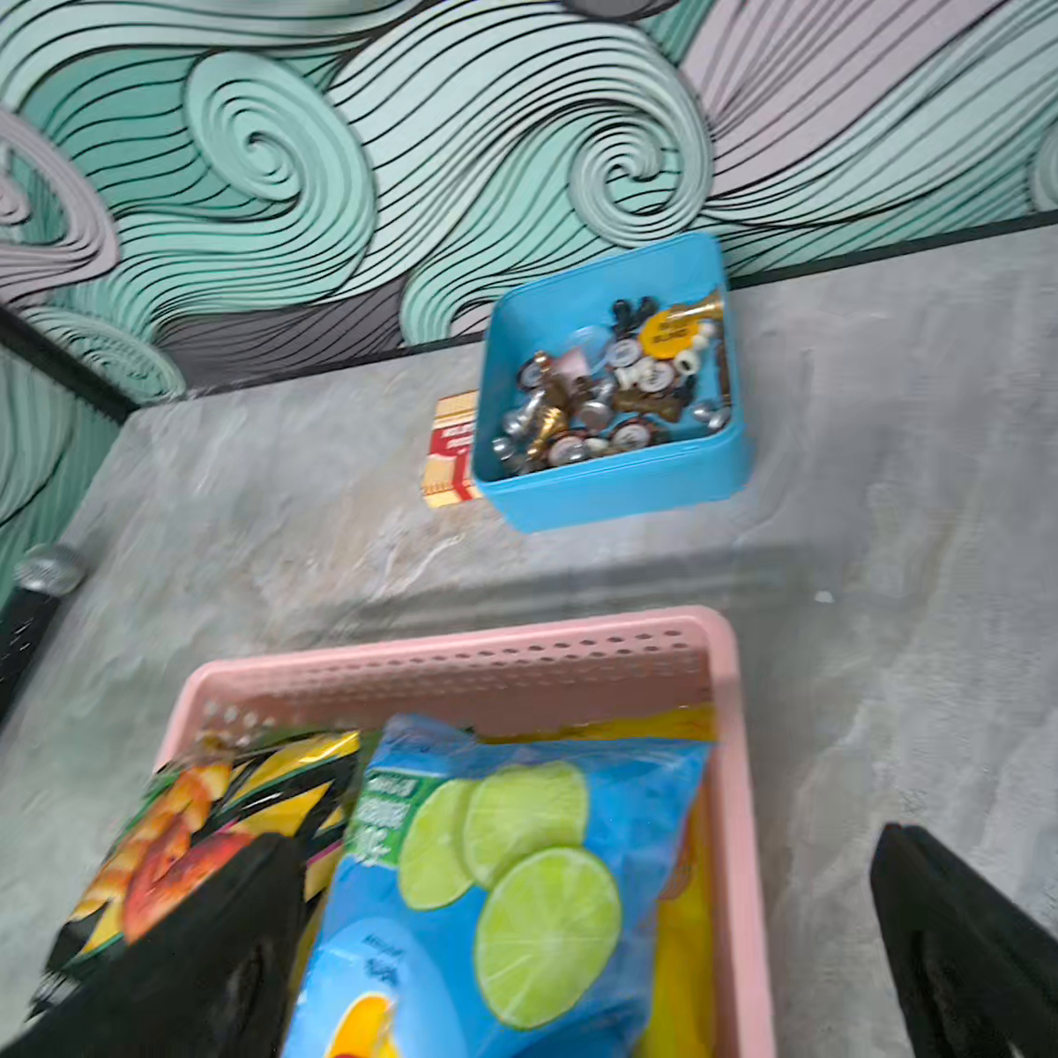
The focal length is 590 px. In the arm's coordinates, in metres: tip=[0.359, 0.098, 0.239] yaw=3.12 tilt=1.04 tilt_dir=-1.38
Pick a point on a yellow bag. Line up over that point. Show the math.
Yellow bag: pixel (685, 915)
Going straight down, the gripper lands at: (721, 885)
Offset right in the image ≈ -0.020 m
Offset up in the image ≈ -0.010 m
Image right, in the arm's axes = (cos(yaw), sin(yaw)) = (cos(3.12), sin(3.12)) = (-1.000, 0.022)
Image up, in the arm's axes = (-sin(yaw), cos(yaw)) = (-0.022, -1.000)
Move = offset right × image right + offset up × image up = -0.020 × (-1.000, 0.022) + (-0.010) × (-0.022, -1.000) = (0.020, 0.010) m
New position = tip + move = (0.359, 0.098) + (0.020, 0.010) = (0.379, 0.108) m
Distance to move = √(0.020² + 0.010²) = 0.022 m
Lined up already (within 0.02 m)? 0.022 ≥ 0.02, so no
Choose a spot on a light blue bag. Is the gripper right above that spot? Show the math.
Light blue bag: pixel (502, 898)
Going straight down, the gripper lands at: (721, 885)
Offset right in the image ≈ -0.062 m
Offset up in the image ≈ -0.005 m
Image right, in the arm's axes = (cos(yaw), sin(yaw)) = (cos(3.12), sin(3.12)) = (-1.000, 0.022)
Image up, in the arm's axes = (-sin(yaw), cos(yaw)) = (-0.022, -1.000)
Move = offset right × image right + offset up × image up = -0.062 × (-1.000, 0.022) + (-0.005) × (-0.022, -1.000) = (0.062, 0.004) m
New position = tip + move = (0.359, 0.098) + (0.062, 0.004) = (0.421, 0.102) m
Distance to move = √(0.062² + 0.004²) = 0.062 m
Lined up (within 0.02 m)? 0.062 ≥ 0.02, so no
